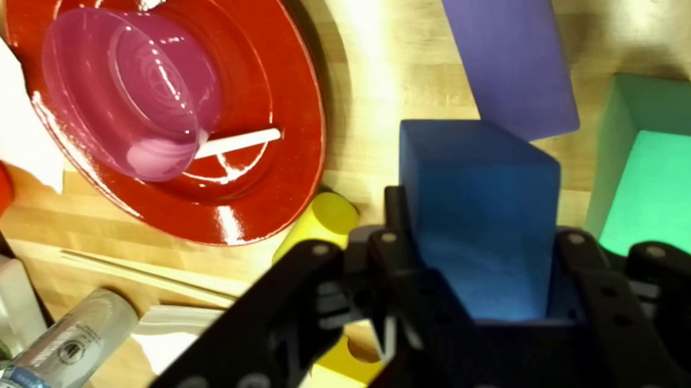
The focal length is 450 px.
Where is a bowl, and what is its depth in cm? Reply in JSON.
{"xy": [129, 85], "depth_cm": 33.4}
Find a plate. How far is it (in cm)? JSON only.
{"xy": [296, 101], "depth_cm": 28.5}
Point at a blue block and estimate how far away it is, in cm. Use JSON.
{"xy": [485, 234], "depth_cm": 12.2}
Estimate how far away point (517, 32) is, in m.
0.169
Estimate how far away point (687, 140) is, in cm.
16.9
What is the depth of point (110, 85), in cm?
33.3
